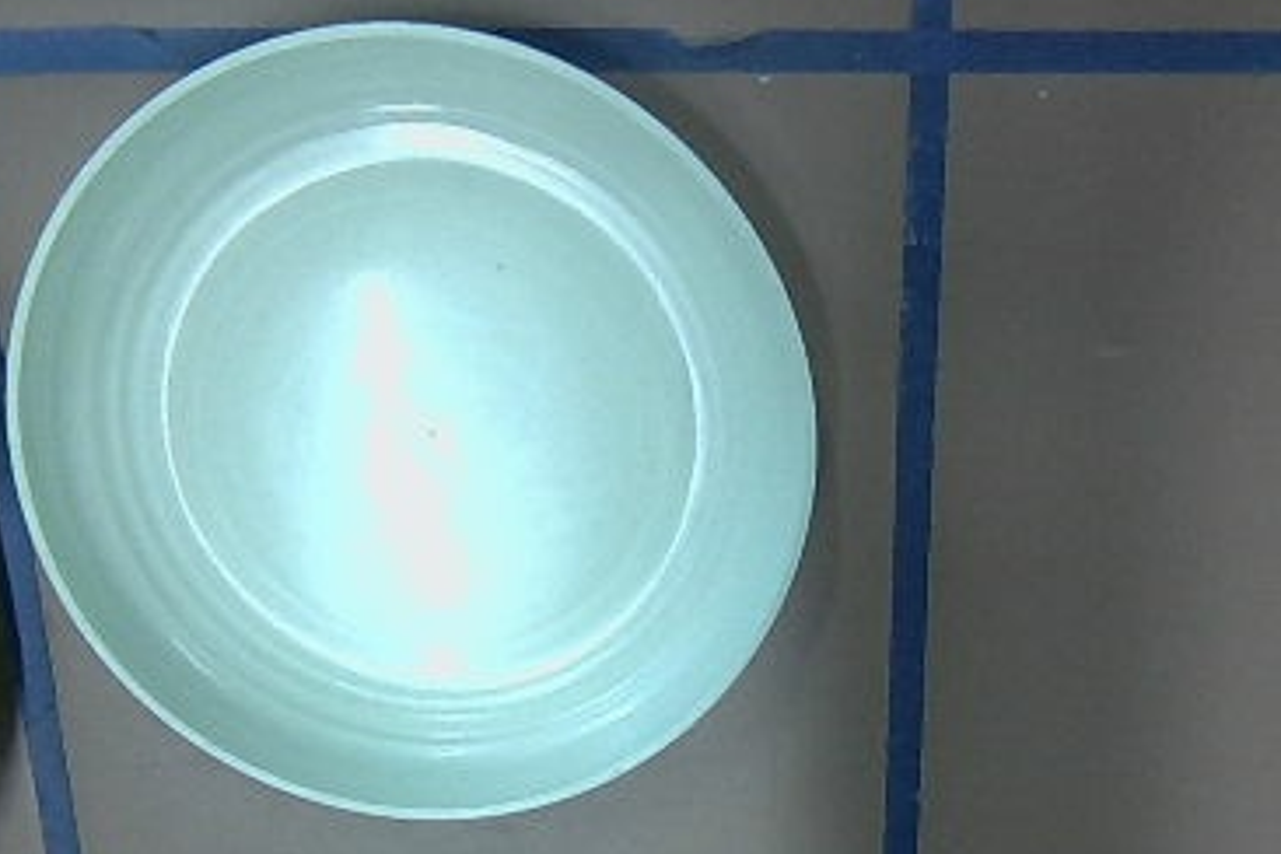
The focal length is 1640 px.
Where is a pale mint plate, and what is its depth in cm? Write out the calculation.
Pixel: (411, 414)
Opposite edges: (12, 423), (817, 423)
Size in the image = 817 - 12 = 805 px
Physical size ~ 19.7 cm
Distance from the camera = focal length * physical size / size in the image = 1640 * 19.7 / 805 = 40.1 cm
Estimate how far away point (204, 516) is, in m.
0.423
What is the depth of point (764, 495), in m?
0.419
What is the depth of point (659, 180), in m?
0.391
